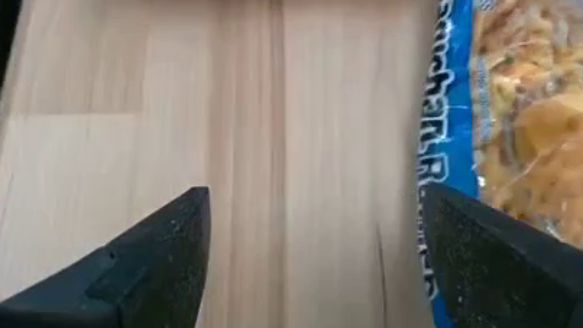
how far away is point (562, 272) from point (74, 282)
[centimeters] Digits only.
6.8
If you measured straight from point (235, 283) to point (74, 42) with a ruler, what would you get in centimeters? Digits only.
9.0
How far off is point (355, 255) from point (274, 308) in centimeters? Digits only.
2.4
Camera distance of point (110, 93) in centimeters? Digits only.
13.7
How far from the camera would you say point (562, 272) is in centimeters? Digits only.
6.8
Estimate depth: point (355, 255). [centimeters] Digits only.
12.3
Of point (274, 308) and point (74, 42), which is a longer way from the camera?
point (74, 42)
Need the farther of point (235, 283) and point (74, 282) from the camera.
point (235, 283)
